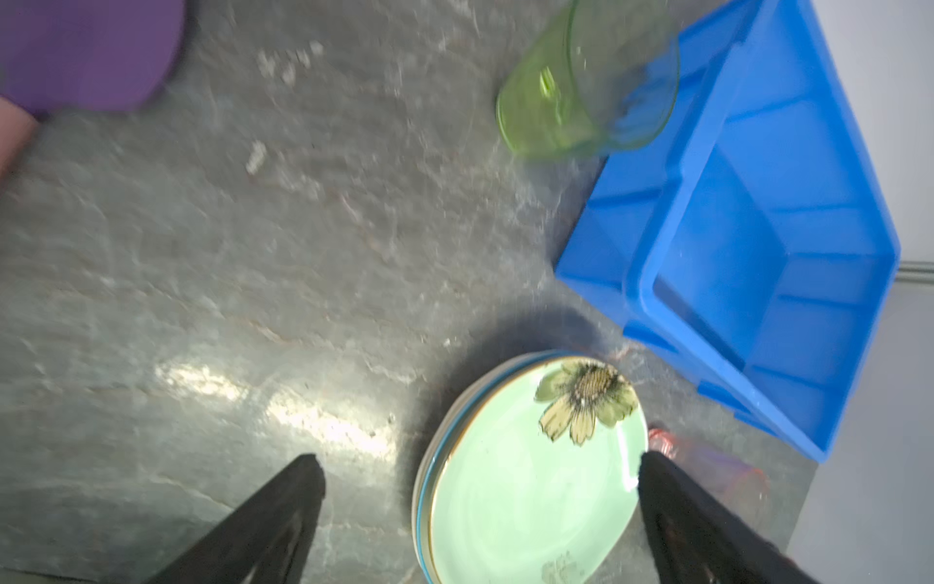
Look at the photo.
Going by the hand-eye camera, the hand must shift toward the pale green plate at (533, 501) down.
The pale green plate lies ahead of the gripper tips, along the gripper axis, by 11.1 cm.
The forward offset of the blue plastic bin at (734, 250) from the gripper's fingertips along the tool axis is 29.9 cm.
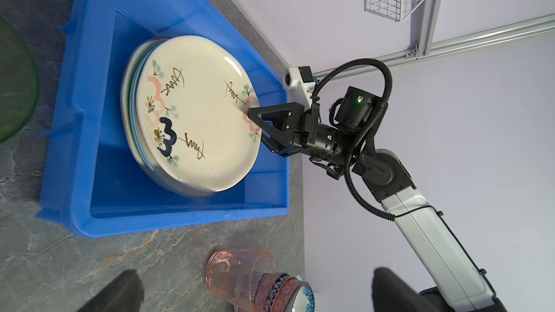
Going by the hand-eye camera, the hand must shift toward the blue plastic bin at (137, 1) up.
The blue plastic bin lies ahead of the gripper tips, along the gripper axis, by 25.5 cm.
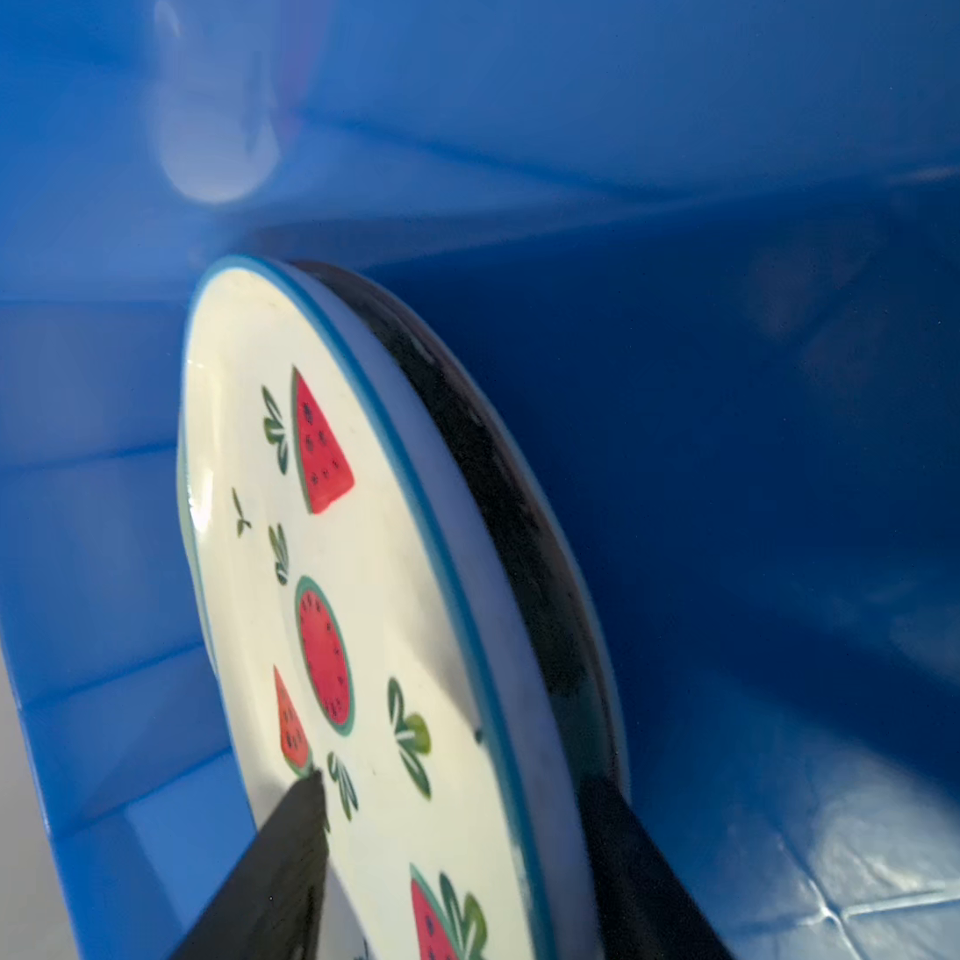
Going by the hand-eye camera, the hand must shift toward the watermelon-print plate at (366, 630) up.
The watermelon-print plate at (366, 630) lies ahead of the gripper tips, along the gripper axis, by 2.6 cm.
